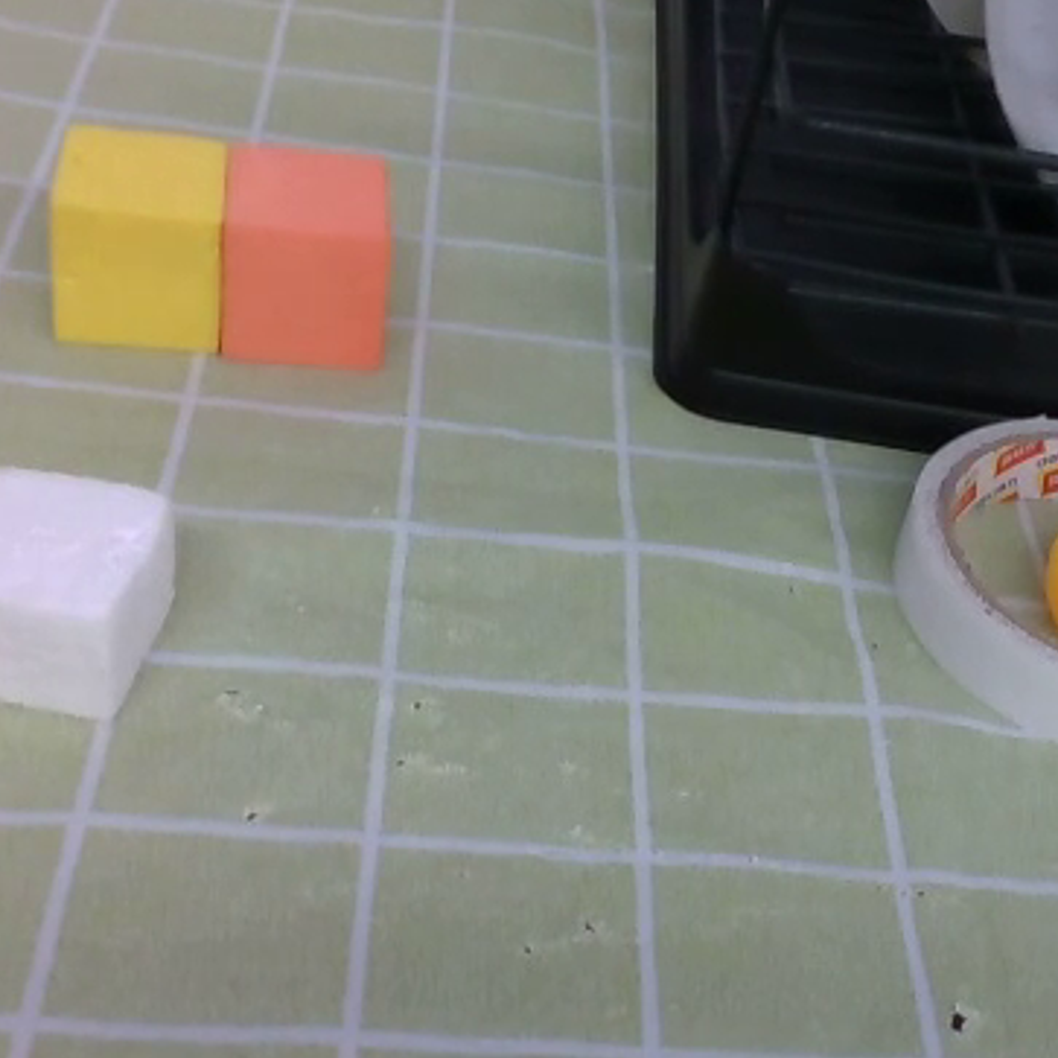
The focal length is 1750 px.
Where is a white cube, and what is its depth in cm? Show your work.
Position in the image: (51, 590)
Edges: (23, 703), (68, 477)
Size in pixels = sqrt((68 - 23)^2 + (703 - 477)^2) = 230 px
Physical size: about 4.4 cm
Depth = focal length * physical size / size in pixels = 1750 * 4.4 / 230 = 33.5 cm
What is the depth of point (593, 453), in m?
0.430
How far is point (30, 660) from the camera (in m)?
0.326
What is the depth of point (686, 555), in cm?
40.7
